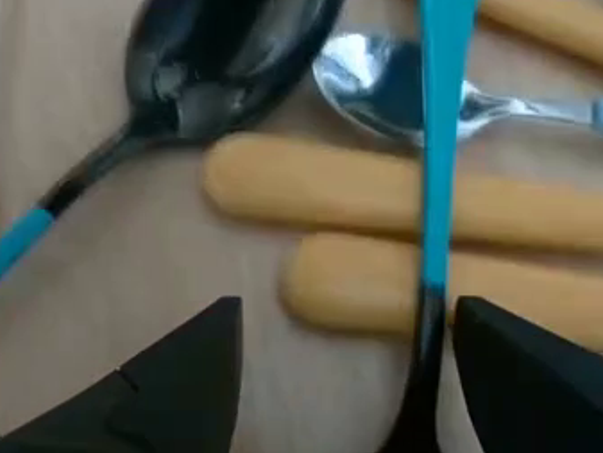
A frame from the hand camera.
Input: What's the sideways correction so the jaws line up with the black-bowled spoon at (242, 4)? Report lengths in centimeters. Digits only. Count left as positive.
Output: 2.1
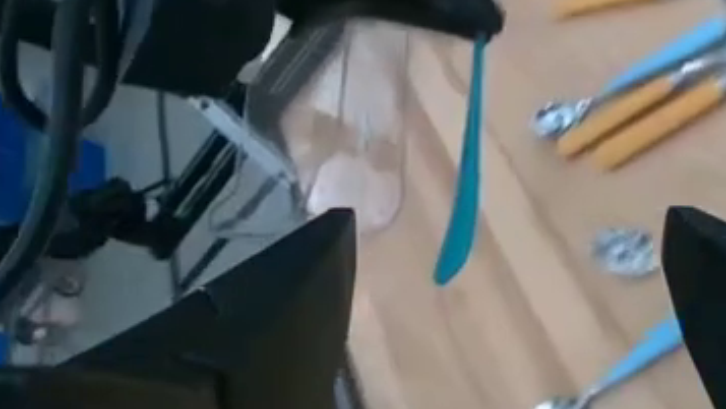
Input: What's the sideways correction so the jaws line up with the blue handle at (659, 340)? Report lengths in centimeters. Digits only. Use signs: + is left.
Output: -11.7
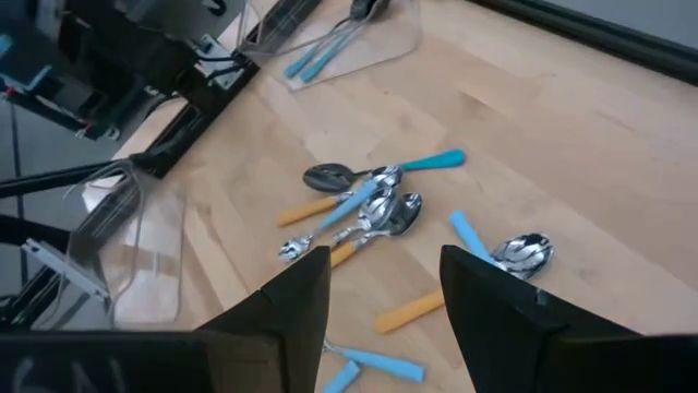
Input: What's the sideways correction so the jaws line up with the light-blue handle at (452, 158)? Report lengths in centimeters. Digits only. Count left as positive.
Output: -10.6
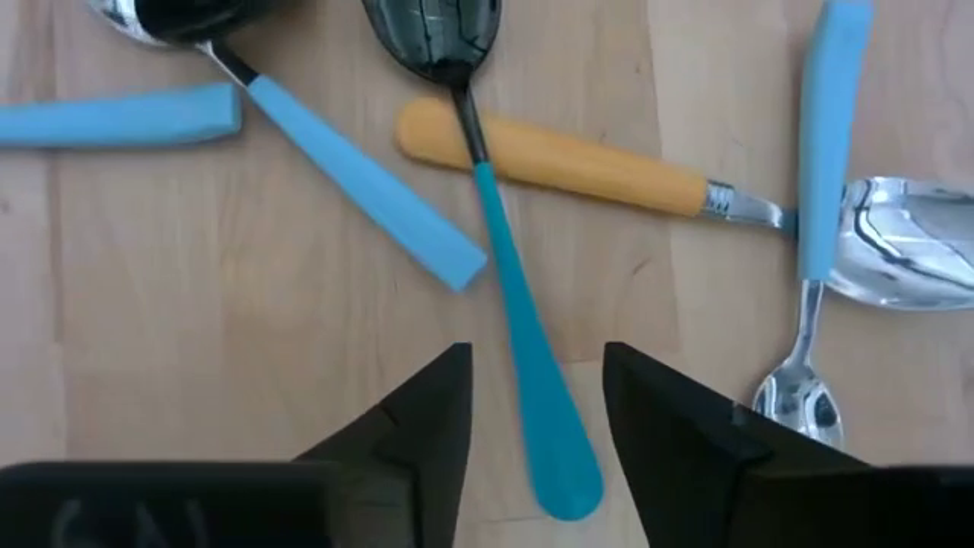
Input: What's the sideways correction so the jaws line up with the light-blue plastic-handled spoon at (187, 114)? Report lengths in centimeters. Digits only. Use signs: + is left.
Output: 9.8
